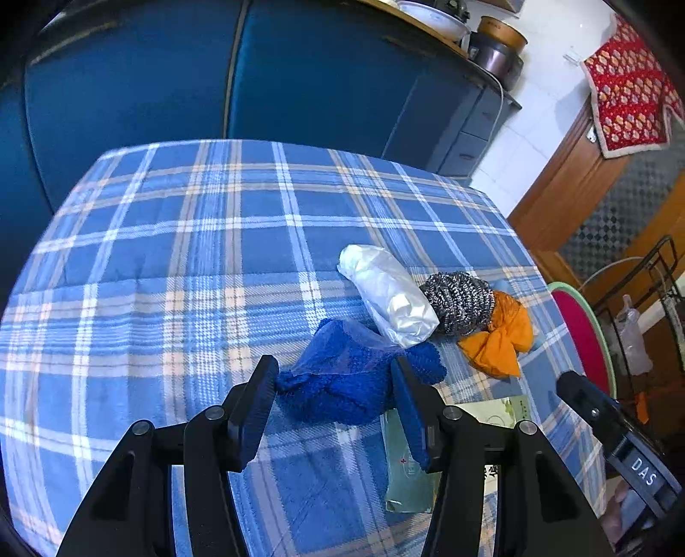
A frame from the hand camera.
Please estimate how far the spot at x=479, y=181 lies from the spot at x=251, y=247. I need it in metres. Number only. -> 1.397
camera to the white plastic bag distance pls
I need it in metres. Number only. -> 0.133
Where in the image can you see the green carton? -> x=407, y=467
Distance of the spot at x=498, y=306 from the lens (metres)? Number only. -> 0.176
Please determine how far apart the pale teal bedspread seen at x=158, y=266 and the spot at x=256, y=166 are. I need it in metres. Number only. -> no pale teal bedspread in view
What's the depth to the plaid tablecloth seen at x=171, y=279 (metres)? Number only. -> 0.143
